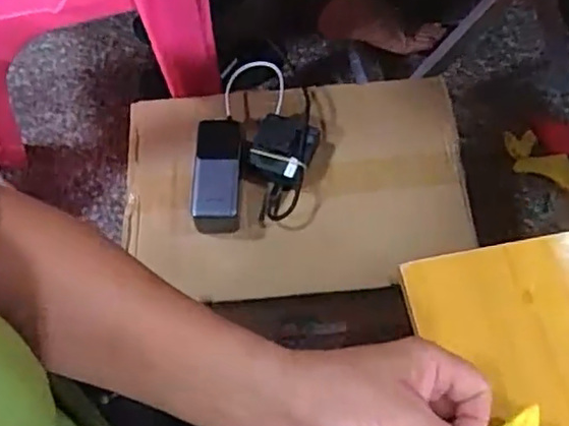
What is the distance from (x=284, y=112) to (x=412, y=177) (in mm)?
185

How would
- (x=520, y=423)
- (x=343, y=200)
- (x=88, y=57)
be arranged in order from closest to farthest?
(x=520, y=423)
(x=343, y=200)
(x=88, y=57)

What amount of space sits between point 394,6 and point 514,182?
0.337m

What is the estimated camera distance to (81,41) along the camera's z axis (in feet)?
3.717

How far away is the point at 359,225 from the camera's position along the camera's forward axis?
80.8 centimetres

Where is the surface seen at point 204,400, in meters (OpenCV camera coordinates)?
(-0.040, 0.091, 0.336)

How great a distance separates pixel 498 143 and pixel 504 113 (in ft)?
0.173

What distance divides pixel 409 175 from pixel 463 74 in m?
0.405

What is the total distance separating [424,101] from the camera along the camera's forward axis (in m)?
0.878

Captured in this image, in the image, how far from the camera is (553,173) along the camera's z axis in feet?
3.343

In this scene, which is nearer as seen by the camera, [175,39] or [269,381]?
[269,381]

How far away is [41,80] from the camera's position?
3.645 feet

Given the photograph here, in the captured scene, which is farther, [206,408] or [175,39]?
[175,39]

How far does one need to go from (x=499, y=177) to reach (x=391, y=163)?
29.0 cm

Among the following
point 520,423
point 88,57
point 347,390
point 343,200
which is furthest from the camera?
point 88,57

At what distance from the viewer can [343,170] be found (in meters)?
0.827

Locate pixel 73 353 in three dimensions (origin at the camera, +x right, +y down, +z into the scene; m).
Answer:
(-0.110, 0.072, 0.353)

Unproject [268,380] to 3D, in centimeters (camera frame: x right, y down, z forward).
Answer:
(-0.8, 8.0, 32.8)

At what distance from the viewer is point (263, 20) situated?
39.37 inches

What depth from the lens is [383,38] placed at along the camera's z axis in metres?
1.005

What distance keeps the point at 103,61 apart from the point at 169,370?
0.899 m

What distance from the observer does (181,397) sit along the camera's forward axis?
1.118 feet

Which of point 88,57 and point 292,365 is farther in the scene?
point 88,57
